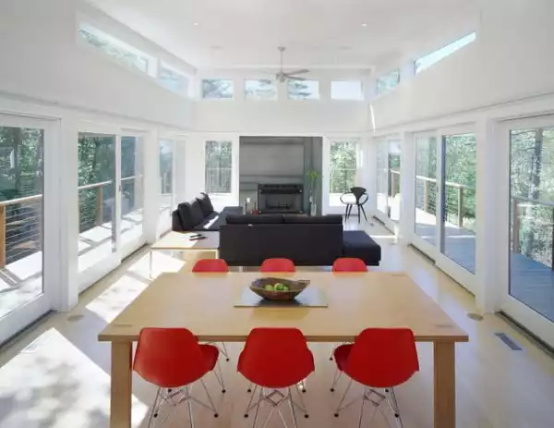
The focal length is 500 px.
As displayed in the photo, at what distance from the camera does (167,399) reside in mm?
3293

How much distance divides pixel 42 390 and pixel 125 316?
117cm

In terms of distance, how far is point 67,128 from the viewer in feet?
17.7

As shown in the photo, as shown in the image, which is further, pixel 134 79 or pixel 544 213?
pixel 134 79

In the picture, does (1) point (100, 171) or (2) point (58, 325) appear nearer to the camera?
(2) point (58, 325)

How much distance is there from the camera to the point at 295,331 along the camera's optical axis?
271 cm

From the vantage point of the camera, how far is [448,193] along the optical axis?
727 centimetres

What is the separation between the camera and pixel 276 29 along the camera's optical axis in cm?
802

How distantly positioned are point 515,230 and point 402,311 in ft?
8.68

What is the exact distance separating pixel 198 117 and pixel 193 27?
4849 mm

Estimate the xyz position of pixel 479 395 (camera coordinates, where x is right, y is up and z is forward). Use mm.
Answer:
(1458, -1302, 3594)

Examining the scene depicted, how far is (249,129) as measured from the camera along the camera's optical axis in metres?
12.8

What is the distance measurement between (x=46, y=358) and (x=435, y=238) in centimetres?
587

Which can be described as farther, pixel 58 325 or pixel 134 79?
pixel 134 79

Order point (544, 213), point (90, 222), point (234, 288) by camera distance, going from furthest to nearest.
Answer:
point (90, 222), point (544, 213), point (234, 288)

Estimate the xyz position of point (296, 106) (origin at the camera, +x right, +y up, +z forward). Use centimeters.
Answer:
(51, 273, 1274)

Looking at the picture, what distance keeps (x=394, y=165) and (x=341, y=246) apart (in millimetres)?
4680

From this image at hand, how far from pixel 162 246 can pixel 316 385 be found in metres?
3.68

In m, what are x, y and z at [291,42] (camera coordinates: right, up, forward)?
(0.26, 3.10, 9.02)

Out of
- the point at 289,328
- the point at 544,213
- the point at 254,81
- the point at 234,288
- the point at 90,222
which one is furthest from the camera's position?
the point at 254,81

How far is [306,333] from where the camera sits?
9.11 feet

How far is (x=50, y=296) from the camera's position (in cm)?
544

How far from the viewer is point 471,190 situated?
6.34 m
